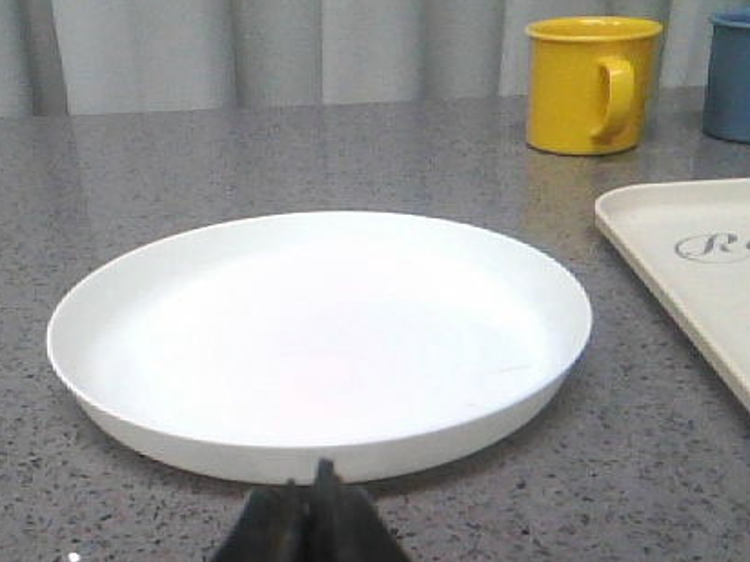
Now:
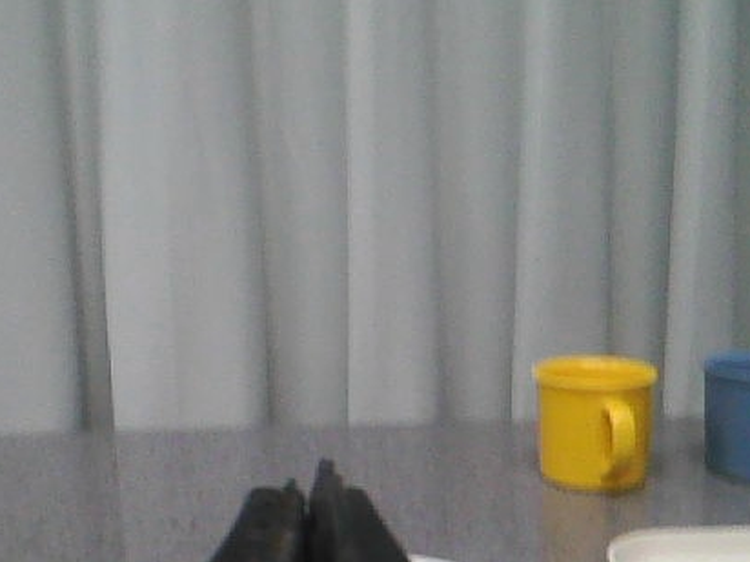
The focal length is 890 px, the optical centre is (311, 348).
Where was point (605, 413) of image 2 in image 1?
[602, 68]
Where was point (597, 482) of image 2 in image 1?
[587, 145]
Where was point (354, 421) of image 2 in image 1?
[329, 99]
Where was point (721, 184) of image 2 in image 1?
out of view
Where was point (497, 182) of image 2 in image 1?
out of view
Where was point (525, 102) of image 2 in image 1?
out of view
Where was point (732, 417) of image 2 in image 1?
[738, 71]
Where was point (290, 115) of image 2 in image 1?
out of view
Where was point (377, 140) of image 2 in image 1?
out of view
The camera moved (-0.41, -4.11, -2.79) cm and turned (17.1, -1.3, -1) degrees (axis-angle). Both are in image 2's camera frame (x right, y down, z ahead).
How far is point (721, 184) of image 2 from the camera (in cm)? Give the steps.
Same point in image 1: out of view, so can't triangulate
Depth by eye ≈ 72.9 cm
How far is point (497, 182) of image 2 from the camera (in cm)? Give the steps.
Same point in image 1: out of view, so can't triangulate
Depth by eye ≈ 74.9 cm
